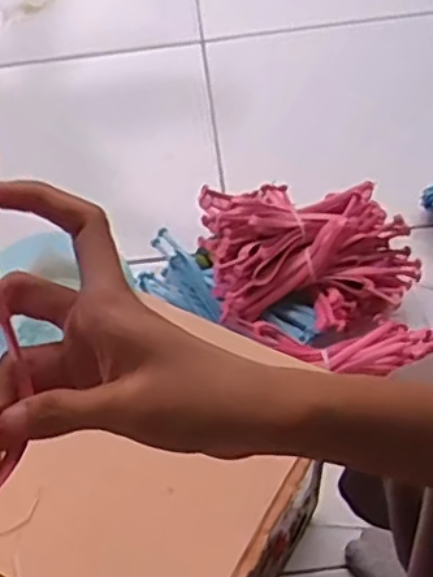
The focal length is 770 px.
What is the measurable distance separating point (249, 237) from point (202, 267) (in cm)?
9.9

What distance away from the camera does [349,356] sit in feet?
2.632

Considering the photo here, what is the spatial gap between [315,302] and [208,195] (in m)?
0.163

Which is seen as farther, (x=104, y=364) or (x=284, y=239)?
(x=284, y=239)

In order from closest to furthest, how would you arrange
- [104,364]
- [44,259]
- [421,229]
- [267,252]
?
[104,364], [44,259], [267,252], [421,229]

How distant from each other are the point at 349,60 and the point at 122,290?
3.294ft

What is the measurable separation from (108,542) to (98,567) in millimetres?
18

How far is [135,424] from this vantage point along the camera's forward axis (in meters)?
0.283

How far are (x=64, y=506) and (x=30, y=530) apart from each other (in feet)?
0.091

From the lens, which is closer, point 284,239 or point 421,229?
point 284,239

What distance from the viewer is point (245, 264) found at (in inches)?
32.33

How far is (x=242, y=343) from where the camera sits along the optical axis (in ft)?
1.921

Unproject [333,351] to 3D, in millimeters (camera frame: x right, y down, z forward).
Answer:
(123, 67, 809)

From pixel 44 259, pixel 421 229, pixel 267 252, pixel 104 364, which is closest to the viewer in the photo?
pixel 104 364

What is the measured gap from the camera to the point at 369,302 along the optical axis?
83.3cm

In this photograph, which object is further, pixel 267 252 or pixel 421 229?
pixel 421 229

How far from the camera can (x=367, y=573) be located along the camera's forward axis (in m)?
0.697

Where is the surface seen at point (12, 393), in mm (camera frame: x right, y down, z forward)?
(-83, 42, 309)

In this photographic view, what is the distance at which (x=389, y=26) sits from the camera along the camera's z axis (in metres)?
1.140

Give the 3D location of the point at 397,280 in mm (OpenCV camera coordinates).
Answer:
(194, -8, 837)

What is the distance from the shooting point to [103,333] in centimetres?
28.9

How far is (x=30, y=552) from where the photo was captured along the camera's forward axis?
502 millimetres

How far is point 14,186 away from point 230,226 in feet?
1.754
